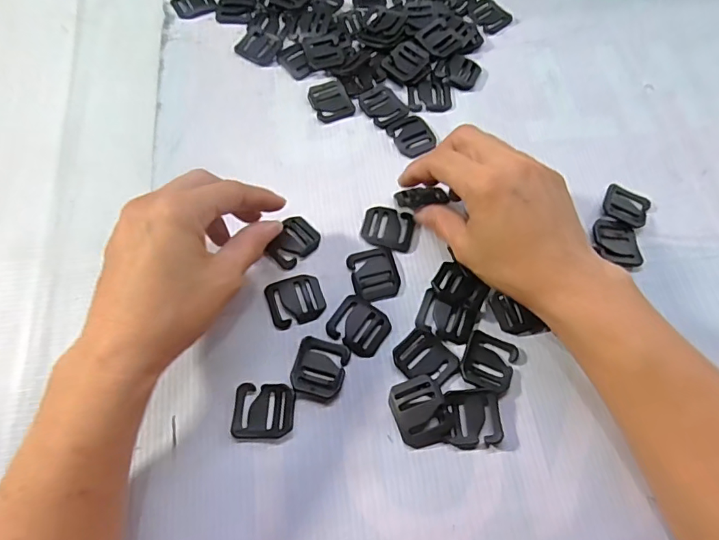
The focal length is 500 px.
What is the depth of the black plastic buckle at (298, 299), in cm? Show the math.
Edge pixels: (269, 309), (322, 293)
Real span ≈ 3.6 cm
Span in the image = √((322 - 269)² + (309 - 293)²) = 55 px
Distance = focal length × real span / span in the image = 500 × 3.6 / 55 = 32.7 cm
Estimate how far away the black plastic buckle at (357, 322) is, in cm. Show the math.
Edge pixels: (335, 310), (382, 343)
Real span ≈ 3.5 cm
Span in the image = √((382 - 335)² + (343 - 310)²) = 57 px
Distance = focal length × real span / span in the image = 500 × 3.5 / 57 = 30.7 cm
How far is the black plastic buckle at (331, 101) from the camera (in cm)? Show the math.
Edge pixels: (312, 107), (349, 95)
Real span ≈ 3.1 cm
Span in the image = √((349 - 312)² + (107 - 95)²) = 39 px
Distance = focal length × real span / span in the image = 500 × 3.1 / 39 = 39.7 cm
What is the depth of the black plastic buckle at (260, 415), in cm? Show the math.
Edge pixels: (233, 412), (294, 412)
Real span ≈ 3.5 cm
Span in the image = 294 - 233 = 61 px
Distance = focal length × real span / span in the image = 500 × 3.5 / 61 = 28.7 cm
